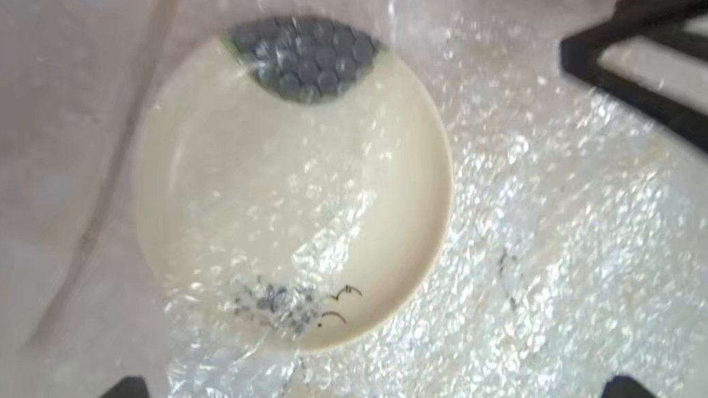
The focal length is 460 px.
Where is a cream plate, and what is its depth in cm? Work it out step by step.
Location: (293, 191)
Opposite edges: (246, 342), (338, 20)
Span in the image = √((338 - 246)² + (342 - 20)²) = 335 px
Actual span ≈ 16.1 cm
Distance = focal length · actual span / span in the image = 460 · 16.1 / 335 = 22.1 cm
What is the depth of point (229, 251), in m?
0.23
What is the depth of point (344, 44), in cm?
23.8
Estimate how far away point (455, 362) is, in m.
0.25
